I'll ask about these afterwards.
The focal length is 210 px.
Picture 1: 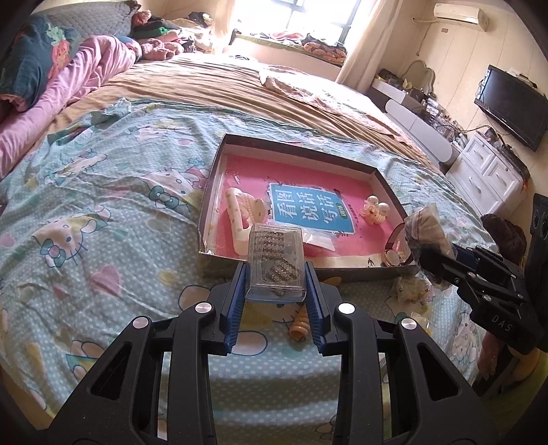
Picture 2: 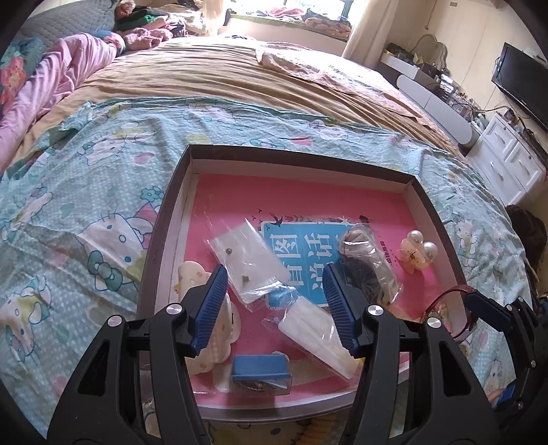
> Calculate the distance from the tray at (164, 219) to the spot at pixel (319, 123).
~322 mm.
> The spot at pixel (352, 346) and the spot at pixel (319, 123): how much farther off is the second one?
~297 mm.
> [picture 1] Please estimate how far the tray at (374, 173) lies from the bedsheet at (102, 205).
~466 mm.
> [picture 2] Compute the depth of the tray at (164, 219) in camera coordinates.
~148 mm.
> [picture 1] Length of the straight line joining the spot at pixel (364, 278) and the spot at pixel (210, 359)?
~187 mm.
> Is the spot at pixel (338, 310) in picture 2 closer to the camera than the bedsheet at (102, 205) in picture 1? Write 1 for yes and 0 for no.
1
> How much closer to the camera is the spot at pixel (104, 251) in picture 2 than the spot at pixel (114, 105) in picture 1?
221 mm.
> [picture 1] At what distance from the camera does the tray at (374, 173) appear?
~388 mm.
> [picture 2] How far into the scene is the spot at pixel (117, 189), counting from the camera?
~186 mm.
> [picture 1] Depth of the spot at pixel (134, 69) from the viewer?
~703 mm.
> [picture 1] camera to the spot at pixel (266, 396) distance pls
~125 mm.
